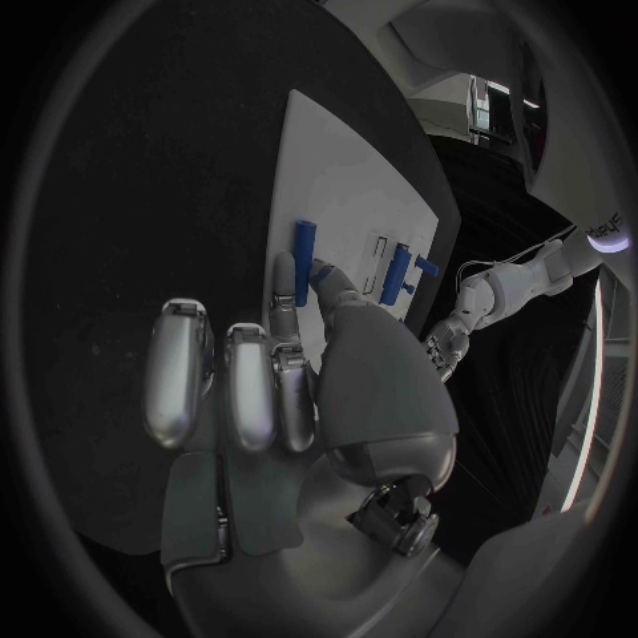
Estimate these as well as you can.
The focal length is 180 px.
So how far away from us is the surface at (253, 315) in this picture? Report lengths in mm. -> 130 mm
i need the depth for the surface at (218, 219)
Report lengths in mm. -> 86 mm
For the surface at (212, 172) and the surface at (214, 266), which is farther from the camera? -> the surface at (214, 266)
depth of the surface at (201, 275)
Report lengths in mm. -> 93 mm
